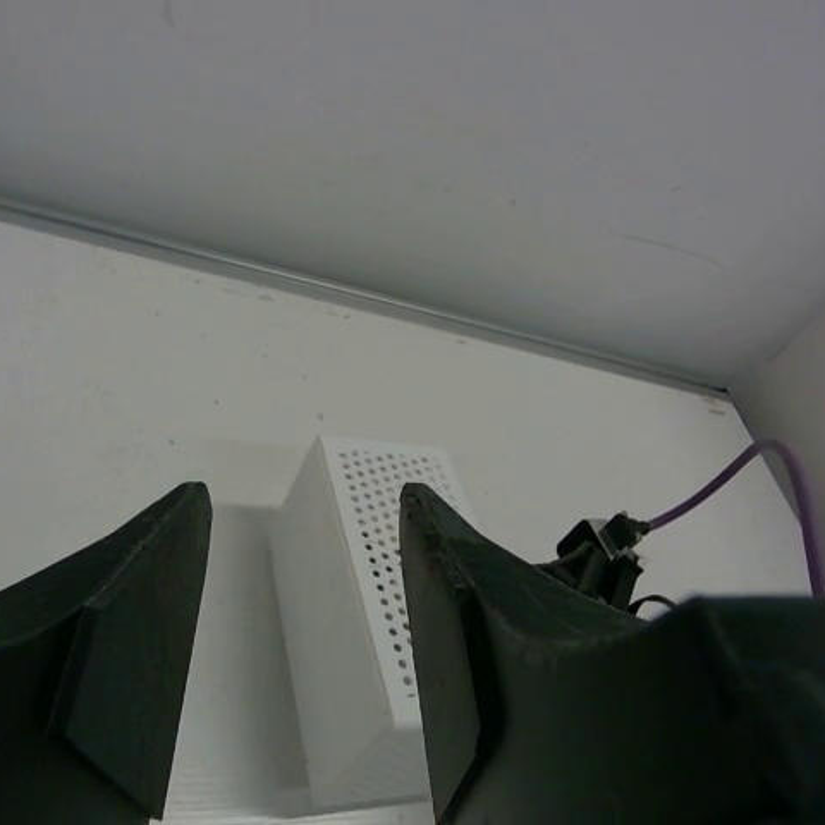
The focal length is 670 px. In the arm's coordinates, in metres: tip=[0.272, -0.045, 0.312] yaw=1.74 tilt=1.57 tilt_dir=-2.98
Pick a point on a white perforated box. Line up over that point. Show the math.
White perforated box: pixel (336, 525)
Where the gripper would land: (114, 782)
Gap right in the image: about 0.094 m
Gap up in the image: about 0.129 m
Image right, in the arm's axes = (cos(yaw), sin(yaw)) = (cos(1.74), sin(1.74)) = (-0.168, 0.986)
Image up, in the arm's axes = (-sin(yaw), cos(yaw)) = (-0.986, -0.168)
Move = gap right * image right + gap up * image up = 0.094 * (-0.168, 0.986) + 0.129 * (-0.986, -0.168) = (-0.143, 0.071) m
Target = tip + move = (0.272, -0.045) + (-0.143, 0.071) = (0.129, 0.026) m
Distance to move = sqrt((-0.143)^2 + 0.071^2) = 0.160 m
Lined up to begin with (within 0.02 m)? 0.160 >= 0.02, so no
